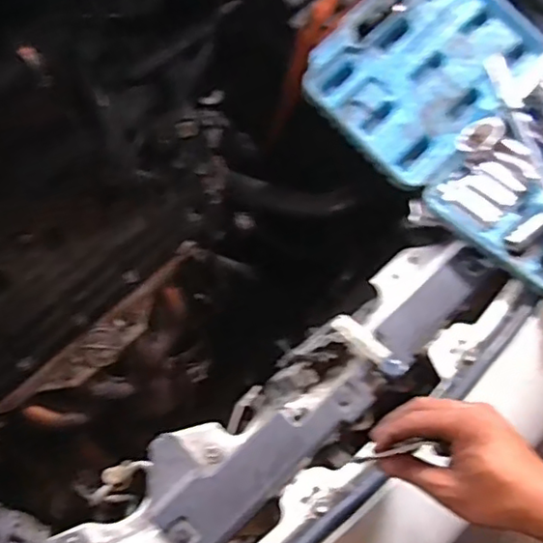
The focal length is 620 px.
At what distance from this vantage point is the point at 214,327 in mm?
1031

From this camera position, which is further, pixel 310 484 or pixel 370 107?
pixel 370 107

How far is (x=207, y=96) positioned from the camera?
3.372 feet

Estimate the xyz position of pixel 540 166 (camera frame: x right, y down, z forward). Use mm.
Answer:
(279, -106, 690)

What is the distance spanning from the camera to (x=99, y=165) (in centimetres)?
71.8

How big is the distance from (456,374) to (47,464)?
623 millimetres

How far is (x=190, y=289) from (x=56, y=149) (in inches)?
14.36

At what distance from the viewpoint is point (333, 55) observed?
2.385 feet

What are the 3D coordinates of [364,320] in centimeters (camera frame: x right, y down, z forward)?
(10.4, 5.8, 70.6)

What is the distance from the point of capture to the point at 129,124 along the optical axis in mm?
692

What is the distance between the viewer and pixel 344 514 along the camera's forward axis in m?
0.56

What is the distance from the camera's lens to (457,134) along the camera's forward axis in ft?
2.37

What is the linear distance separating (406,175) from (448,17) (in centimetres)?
20.2

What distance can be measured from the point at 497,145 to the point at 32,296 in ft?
1.78

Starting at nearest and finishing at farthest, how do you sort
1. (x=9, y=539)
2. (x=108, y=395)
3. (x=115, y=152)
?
(x=9, y=539) → (x=115, y=152) → (x=108, y=395)

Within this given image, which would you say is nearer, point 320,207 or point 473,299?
point 473,299

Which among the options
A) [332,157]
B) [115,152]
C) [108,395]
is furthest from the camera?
[332,157]

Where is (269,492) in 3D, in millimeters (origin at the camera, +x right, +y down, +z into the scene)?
(-3, 218, 586)

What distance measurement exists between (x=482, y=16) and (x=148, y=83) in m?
0.40

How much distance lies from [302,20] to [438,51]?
180mm

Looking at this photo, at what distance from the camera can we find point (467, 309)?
689 millimetres

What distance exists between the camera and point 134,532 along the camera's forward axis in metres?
0.57

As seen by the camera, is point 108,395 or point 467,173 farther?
point 108,395
